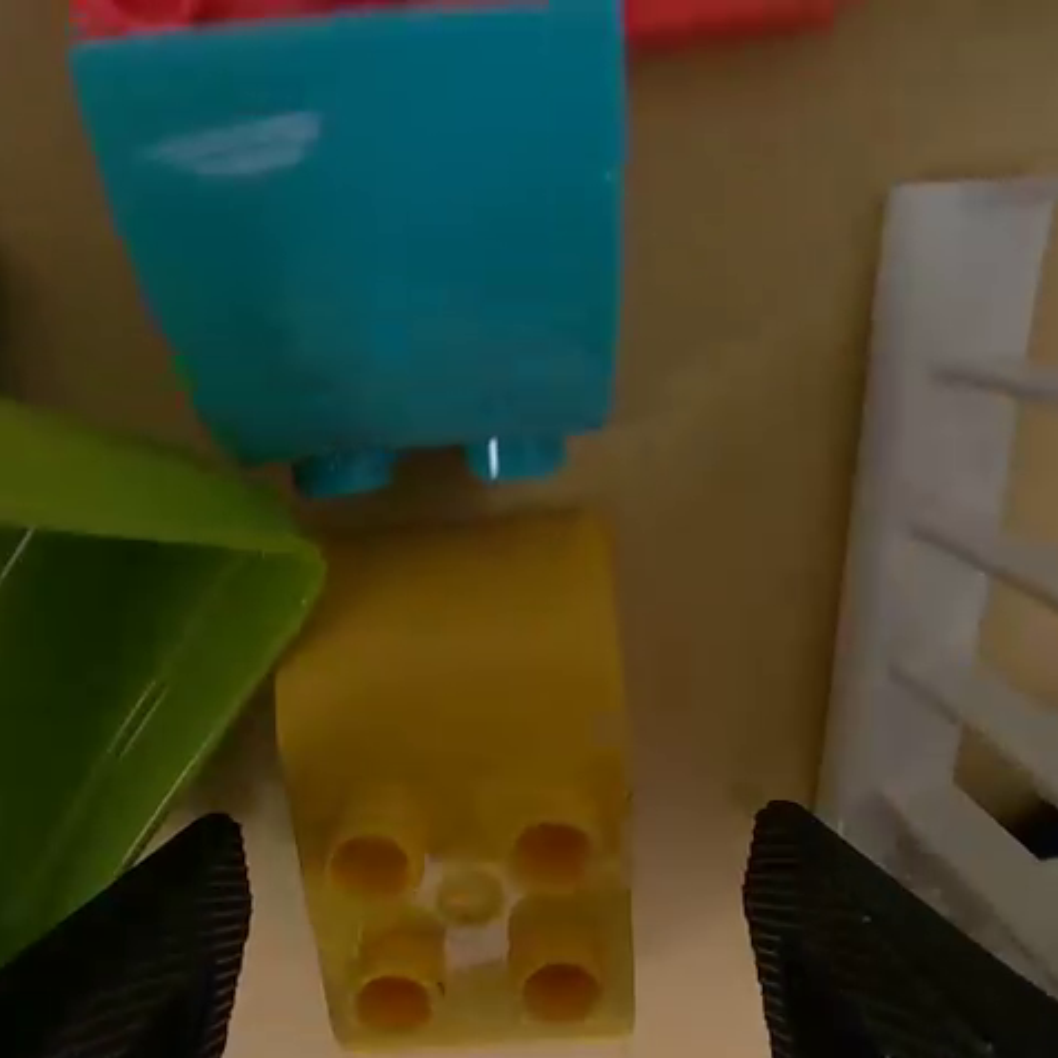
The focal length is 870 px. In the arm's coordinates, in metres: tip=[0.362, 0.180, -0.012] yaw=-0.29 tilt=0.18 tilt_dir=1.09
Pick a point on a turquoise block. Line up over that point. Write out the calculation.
Turquoise block: pixel (392, 243)
Where the gripper would land: (501, 856)
Gap right in the image ≈ -0.008 m
Gap up in the image ≈ 0.063 m
Image right, in the arm's axes = (cos(yaw), sin(yaw)) = (cos(-0.29), sin(-0.29)) = (0.958, -0.286)
Image up, in the arm's axes = (-sin(yaw), cos(yaw)) = (0.286, 0.958)
Move = gap right × image right + gap up × image up = -0.008 × (0.958, -0.286) + 0.063 × (0.286, 0.958) = (0.010, 0.063) m
New position = tip + move = (0.362, 0.180) + (0.010, 0.063) = (0.372, 0.243) m
Length of the move = √(0.010² + 0.063²) = 0.064 m
Lined up to begin with (within 0.02 m)? 0.064 ≥ 0.02, so no
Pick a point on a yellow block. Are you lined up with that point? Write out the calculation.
Yellow block: pixel (463, 712)
Where the gripper would land: (501, 856)
Gap right in the image ≈ -0.004 m
Gap up in the image ≈ 0.024 m
Image right, in the arm's axes = (cos(yaw), sin(yaw)) = (cos(-0.29), sin(-0.29)) = (0.958, -0.286)
Image up, in the arm's axes = (-sin(yaw), cos(yaw)) = (0.286, 0.958)
Move = gap right × image right + gap up × image up = -0.004 × (0.958, -0.286) + 0.024 × (0.286, 0.958) = (0.003, 0.024) m
New position = tip + move = (0.362, 0.180) + (0.003, 0.024) = (0.365, 0.204) m
Length of the move = √(0.003² + 0.024²) = 0.024 m
Lined up (within 0.02 m)? 0.024 ≥ 0.02, so no
